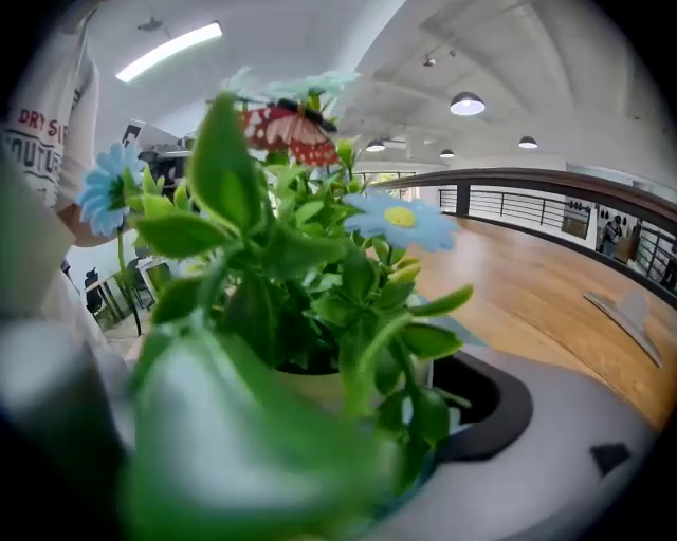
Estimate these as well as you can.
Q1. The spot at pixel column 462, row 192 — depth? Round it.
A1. 63 cm

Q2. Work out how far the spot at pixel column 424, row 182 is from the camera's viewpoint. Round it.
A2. 84 cm

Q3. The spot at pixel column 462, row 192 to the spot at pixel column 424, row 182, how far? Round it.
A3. 27 cm

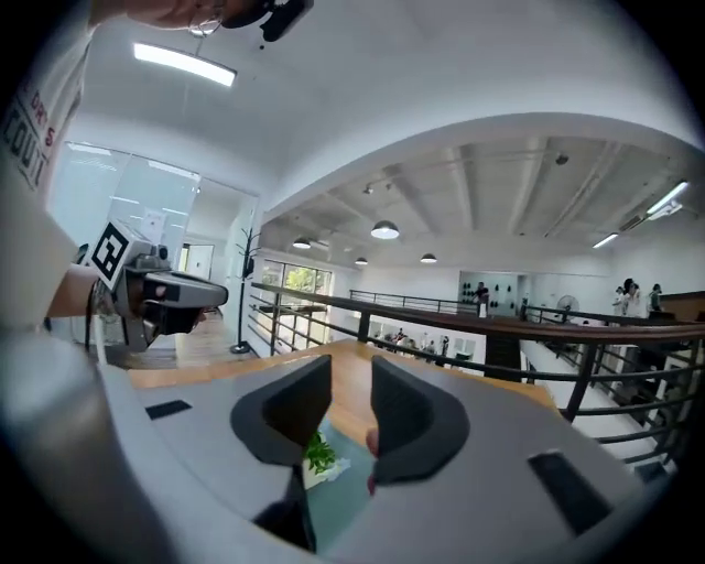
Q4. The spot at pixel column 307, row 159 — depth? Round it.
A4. 192 cm

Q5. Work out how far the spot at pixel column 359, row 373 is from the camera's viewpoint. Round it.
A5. 55 cm

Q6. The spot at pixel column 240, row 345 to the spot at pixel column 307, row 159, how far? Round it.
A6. 280 cm

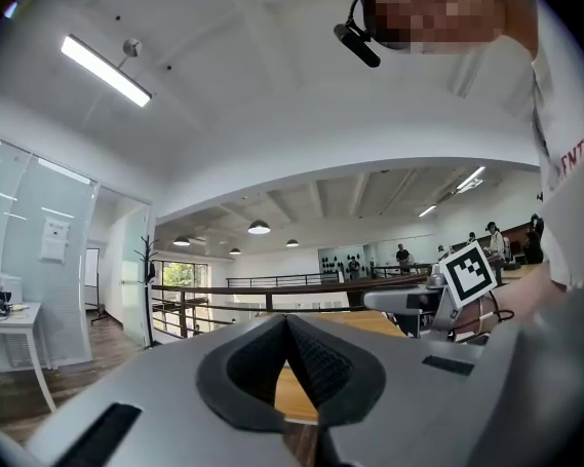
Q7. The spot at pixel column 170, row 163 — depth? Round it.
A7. 253 cm

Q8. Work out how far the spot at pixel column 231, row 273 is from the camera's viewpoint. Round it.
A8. 840 cm

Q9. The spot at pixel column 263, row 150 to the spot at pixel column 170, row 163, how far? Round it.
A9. 220 cm

